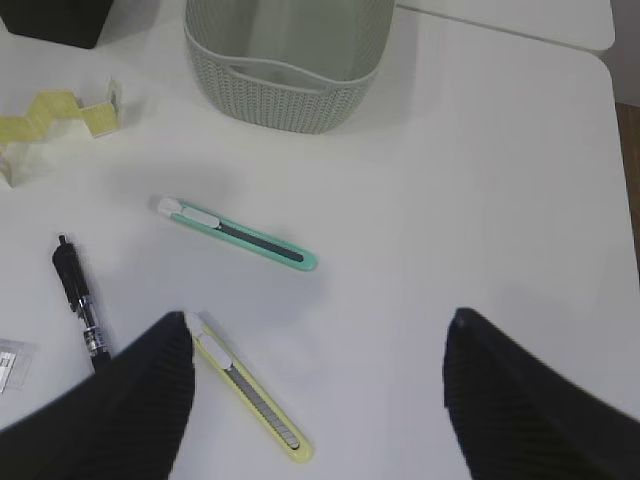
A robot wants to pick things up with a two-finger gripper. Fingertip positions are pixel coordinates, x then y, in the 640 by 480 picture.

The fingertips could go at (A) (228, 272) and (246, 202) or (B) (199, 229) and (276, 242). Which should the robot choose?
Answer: A

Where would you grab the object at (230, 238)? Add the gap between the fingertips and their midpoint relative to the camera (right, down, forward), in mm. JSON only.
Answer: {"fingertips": [[228, 257], [247, 215]], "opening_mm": 39, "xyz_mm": [-66, 12, 386]}

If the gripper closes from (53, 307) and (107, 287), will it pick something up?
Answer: Yes

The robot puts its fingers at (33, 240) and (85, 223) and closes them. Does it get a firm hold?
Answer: No

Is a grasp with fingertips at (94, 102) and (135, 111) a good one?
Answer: Yes

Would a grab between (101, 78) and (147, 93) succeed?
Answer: No

